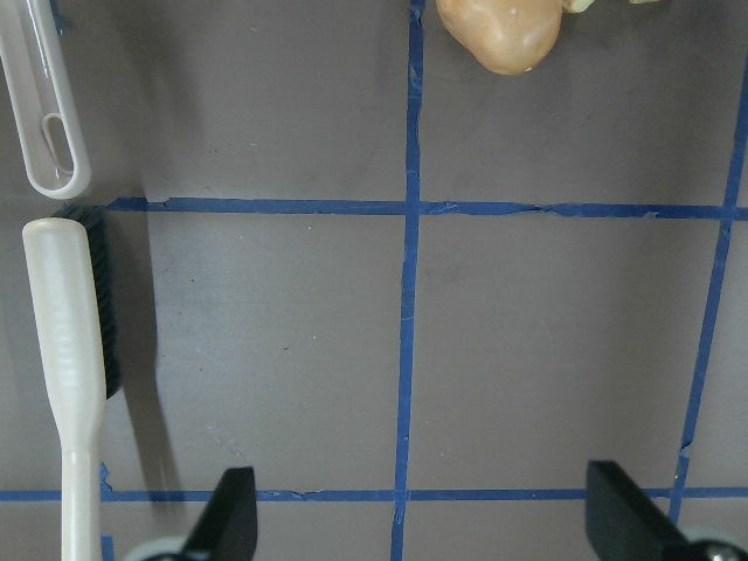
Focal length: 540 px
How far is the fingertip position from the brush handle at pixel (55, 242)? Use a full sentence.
The gap from the gripper tips to the brush handle at pixel (55, 242) is around 29.9cm.

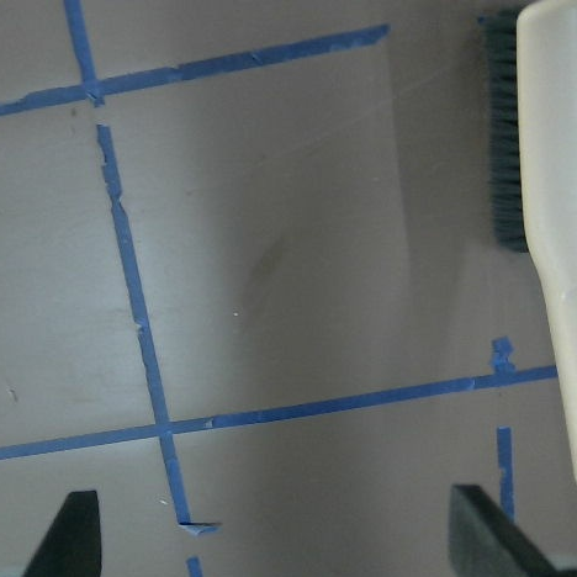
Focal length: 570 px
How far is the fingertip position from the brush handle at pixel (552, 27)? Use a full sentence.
The gap from the gripper tips to the brush handle at pixel (552, 27) is around 27.9cm.

